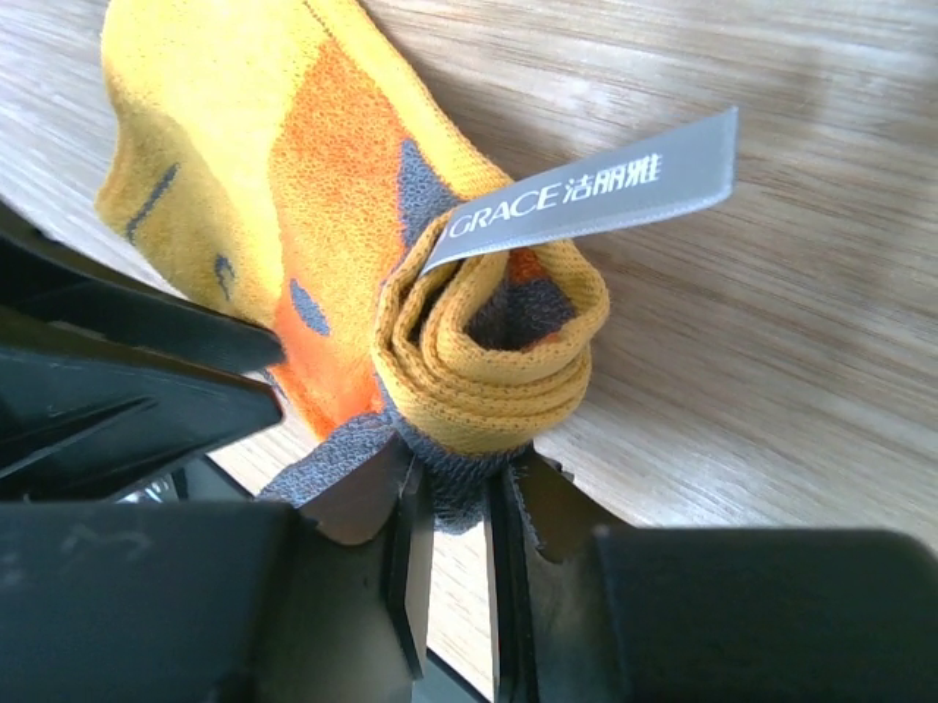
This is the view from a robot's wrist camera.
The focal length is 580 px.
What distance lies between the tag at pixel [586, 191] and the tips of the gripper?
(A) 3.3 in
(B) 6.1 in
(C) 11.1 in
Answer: A
